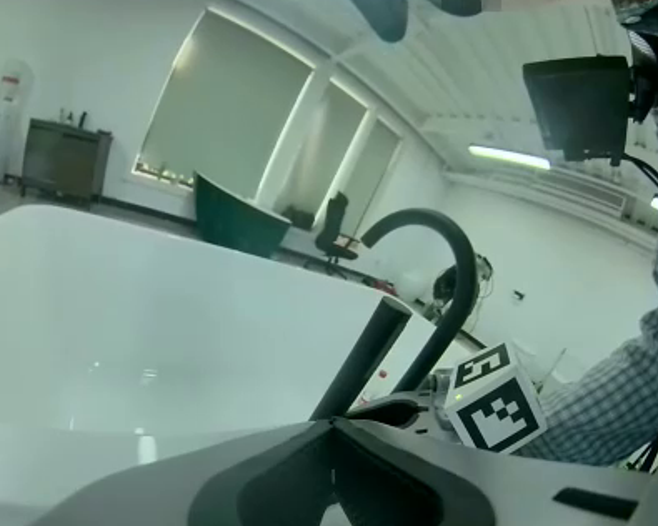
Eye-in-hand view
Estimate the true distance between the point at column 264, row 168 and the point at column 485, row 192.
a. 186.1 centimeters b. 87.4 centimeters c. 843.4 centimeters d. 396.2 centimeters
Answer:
d. 396.2 centimeters
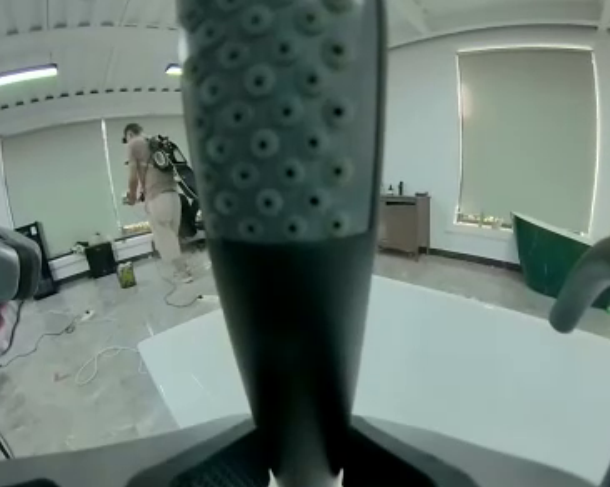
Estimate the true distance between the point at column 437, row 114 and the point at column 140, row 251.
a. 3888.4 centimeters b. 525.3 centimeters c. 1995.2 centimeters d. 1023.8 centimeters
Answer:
b. 525.3 centimeters
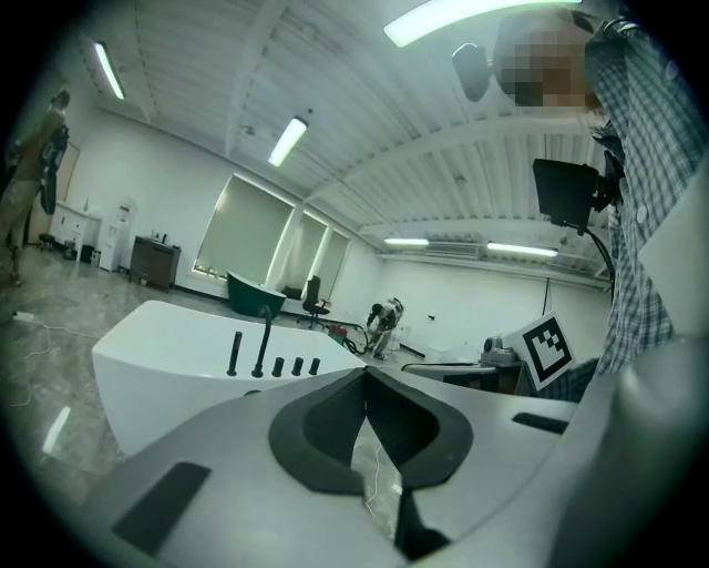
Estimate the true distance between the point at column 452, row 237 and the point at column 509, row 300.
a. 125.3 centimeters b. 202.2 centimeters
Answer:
b. 202.2 centimeters
